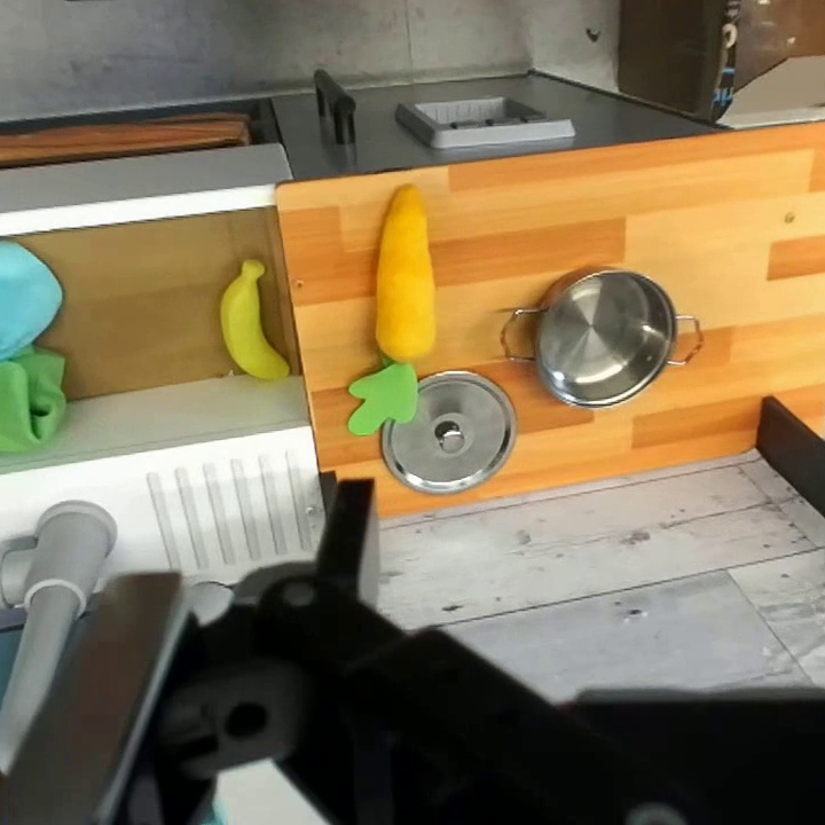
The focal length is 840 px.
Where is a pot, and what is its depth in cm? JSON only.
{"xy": [606, 338], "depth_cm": 57.2}
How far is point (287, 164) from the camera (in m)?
0.56
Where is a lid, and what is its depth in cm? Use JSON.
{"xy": [466, 462], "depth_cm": 60.1}
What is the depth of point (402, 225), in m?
0.52
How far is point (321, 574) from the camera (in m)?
0.12
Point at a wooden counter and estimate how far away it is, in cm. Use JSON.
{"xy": [720, 195], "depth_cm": 56.7}
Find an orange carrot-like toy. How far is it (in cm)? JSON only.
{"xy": [406, 275], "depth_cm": 51.3}
